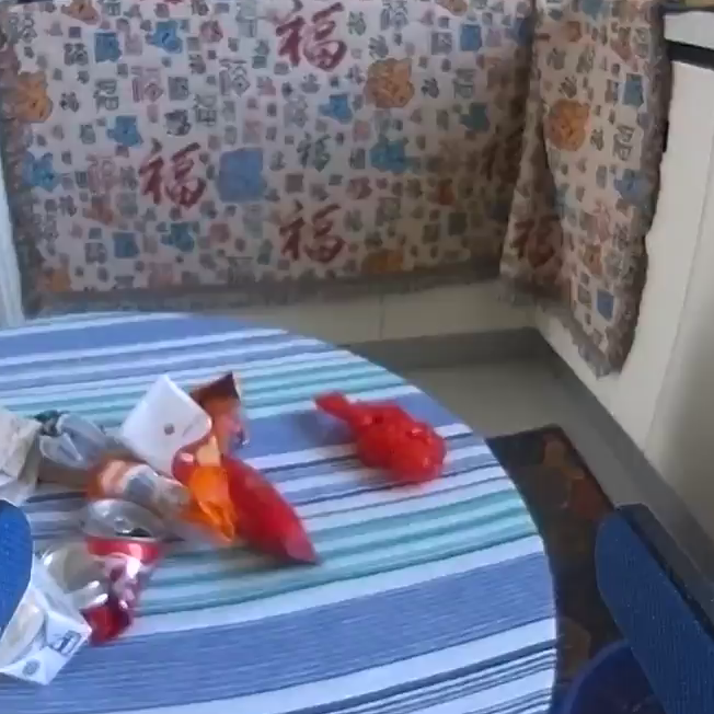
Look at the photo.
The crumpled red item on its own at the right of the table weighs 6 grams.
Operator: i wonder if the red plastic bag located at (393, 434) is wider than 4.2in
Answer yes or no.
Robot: No.
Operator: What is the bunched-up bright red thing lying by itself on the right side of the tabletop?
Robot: A crumpled plastic bag
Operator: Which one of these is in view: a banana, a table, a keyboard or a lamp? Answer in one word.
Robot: Table
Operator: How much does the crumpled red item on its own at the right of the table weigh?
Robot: It weighs 6 grams.
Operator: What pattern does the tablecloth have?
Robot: Blue, white and green stripes
